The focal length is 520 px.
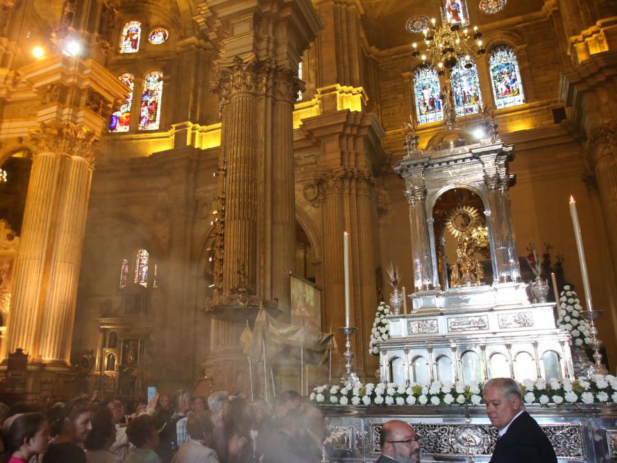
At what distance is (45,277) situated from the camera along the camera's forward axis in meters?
16.1

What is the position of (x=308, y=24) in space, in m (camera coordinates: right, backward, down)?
(0.00, -10.78, -4.33)

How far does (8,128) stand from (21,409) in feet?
54.4

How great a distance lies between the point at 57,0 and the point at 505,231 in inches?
919

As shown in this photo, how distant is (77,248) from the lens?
1685 cm

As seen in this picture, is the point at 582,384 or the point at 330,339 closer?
the point at 582,384

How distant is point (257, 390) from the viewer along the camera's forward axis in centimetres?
796

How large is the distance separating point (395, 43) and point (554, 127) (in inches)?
334

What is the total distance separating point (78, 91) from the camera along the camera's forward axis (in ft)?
59.3

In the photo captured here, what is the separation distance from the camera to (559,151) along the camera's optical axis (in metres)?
19.6

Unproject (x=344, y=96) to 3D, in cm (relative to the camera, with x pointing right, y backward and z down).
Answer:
(137, -1966, -513)

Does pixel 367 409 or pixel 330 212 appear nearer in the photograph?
pixel 367 409

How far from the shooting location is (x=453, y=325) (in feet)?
31.8

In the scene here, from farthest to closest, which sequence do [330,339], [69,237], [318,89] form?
[318,89]
[69,237]
[330,339]

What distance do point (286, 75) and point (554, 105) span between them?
14.2 metres

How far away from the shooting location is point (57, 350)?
1556 centimetres

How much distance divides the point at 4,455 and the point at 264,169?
6.72 meters

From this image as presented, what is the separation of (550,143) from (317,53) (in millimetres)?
9572

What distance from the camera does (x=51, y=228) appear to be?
651 inches

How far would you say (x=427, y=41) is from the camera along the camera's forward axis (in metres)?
13.9

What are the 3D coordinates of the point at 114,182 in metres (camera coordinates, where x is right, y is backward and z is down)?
(-8.79, -23.19, -2.20)

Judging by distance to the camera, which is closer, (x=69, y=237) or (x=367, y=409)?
(x=367, y=409)

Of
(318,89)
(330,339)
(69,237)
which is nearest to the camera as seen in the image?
(330,339)
